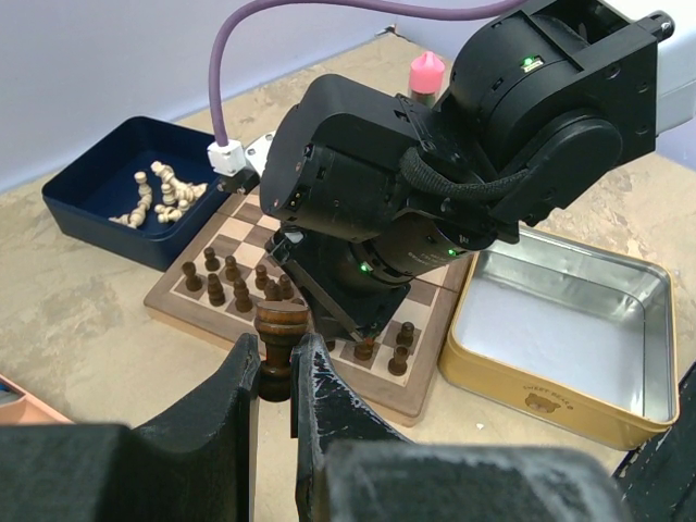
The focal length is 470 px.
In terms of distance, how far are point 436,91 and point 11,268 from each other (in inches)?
21.99

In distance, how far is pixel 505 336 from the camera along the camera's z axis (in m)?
0.481

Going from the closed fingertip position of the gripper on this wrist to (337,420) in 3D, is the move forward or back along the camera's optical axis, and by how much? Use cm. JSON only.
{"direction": "back", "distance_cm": 6.6}

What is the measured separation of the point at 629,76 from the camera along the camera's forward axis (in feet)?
0.601

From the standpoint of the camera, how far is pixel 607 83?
0.602 feet

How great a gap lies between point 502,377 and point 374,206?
256 millimetres

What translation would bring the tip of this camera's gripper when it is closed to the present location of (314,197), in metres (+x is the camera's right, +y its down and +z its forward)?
(0.004, -0.055, 0.061)

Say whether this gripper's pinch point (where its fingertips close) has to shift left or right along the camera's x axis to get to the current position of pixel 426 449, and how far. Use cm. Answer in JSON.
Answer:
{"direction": "right", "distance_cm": 2.5}

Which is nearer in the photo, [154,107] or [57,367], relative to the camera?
[57,367]

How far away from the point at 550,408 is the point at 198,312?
332 mm

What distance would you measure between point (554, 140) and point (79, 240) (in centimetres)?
52.9

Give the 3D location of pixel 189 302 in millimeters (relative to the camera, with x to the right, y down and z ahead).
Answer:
(-159, 42, 456)

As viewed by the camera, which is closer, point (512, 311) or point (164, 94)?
point (512, 311)

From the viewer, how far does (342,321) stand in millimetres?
323

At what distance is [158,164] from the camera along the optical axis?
55.6 cm

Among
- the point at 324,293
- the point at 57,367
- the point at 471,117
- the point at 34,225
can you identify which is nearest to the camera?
the point at 471,117

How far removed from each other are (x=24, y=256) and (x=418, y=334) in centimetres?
45.4

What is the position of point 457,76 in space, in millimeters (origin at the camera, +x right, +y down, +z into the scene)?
(52, -89, 231)

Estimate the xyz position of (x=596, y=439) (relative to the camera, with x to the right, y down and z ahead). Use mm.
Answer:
(213, 155, 417)

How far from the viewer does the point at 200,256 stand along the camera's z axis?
0.497 metres

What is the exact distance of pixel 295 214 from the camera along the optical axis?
21.3 cm

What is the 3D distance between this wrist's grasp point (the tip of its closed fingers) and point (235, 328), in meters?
0.310

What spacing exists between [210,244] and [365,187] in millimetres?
337

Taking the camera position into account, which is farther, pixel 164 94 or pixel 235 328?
pixel 164 94

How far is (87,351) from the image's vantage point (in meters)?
0.439

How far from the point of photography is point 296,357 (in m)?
0.117

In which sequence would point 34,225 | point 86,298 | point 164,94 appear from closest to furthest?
point 86,298, point 34,225, point 164,94
